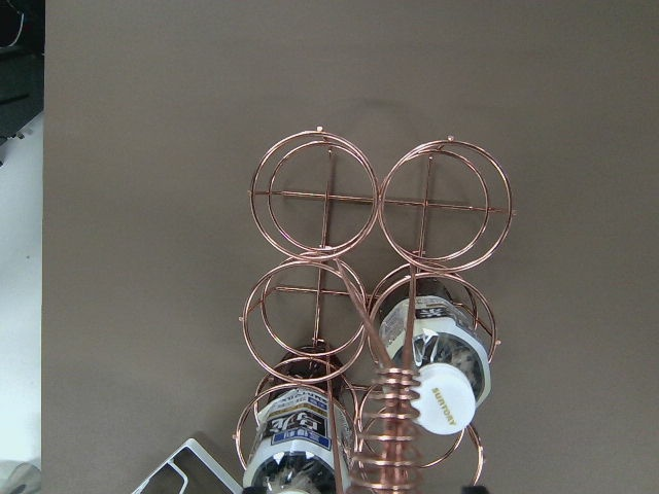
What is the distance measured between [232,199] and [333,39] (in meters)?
0.17

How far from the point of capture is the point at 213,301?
0.45m

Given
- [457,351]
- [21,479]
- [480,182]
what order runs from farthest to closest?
[21,479], [480,182], [457,351]

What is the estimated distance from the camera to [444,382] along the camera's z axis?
236mm

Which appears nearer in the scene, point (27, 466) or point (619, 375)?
point (619, 375)

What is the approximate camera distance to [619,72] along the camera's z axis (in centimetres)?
40.4

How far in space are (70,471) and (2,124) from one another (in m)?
0.36

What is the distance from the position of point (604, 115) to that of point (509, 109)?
8.1cm

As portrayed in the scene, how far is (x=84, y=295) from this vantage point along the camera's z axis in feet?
1.49

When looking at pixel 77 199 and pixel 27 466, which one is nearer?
pixel 77 199

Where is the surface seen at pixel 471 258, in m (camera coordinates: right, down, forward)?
(0.125, 0.008, 0.426)

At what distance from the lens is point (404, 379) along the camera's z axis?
0.783ft

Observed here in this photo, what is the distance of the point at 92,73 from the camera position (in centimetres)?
43.4

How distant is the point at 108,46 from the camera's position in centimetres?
43.0

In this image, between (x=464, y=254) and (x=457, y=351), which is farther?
(x=464, y=254)

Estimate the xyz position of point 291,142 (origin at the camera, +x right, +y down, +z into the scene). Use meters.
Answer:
(-0.034, -0.096, 0.429)

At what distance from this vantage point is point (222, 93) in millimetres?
428

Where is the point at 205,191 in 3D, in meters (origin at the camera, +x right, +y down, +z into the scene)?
(-0.114, -0.053, 0.437)

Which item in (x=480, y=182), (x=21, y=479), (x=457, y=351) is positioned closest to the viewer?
(x=457, y=351)

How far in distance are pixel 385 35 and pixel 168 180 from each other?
0.761 feet

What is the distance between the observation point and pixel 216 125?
0.43 m

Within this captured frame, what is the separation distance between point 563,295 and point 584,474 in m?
0.17

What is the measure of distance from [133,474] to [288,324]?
0.22m
